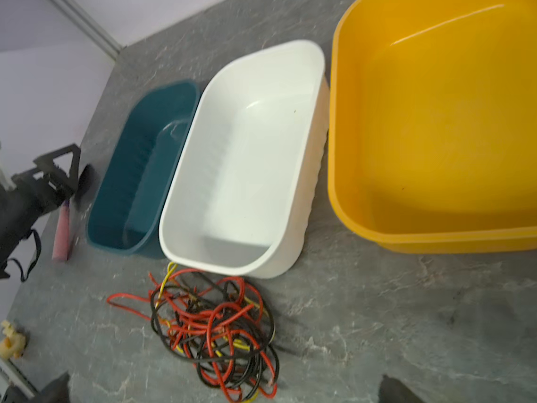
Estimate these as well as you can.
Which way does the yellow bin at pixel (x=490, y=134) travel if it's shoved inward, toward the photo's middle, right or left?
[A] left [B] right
A

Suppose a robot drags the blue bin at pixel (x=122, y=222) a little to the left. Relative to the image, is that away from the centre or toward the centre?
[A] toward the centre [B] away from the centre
B

